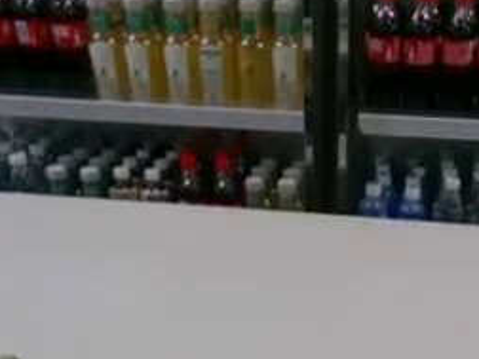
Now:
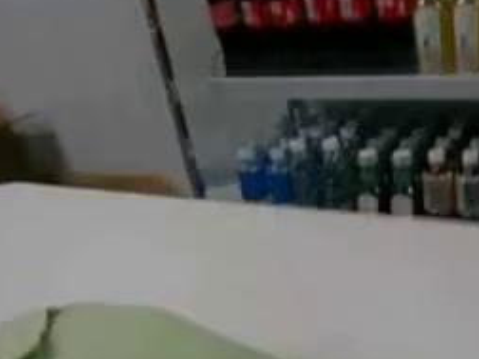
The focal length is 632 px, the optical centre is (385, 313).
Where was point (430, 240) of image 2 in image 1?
[37, 208]
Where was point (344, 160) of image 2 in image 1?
[33, 174]
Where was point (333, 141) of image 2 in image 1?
[21, 157]
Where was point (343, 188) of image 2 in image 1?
hidden
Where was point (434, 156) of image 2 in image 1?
[119, 173]
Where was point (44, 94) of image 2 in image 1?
out of view
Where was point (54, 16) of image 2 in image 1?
out of view
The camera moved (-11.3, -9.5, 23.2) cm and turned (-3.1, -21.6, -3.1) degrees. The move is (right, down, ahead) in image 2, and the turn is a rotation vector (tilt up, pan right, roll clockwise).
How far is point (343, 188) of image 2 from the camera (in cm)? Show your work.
In image 1: hidden, so can't triangulate
Depth ≈ 129.6 cm
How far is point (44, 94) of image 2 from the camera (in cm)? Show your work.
In image 1: out of view, so can't triangulate
Depth ≈ 233.9 cm
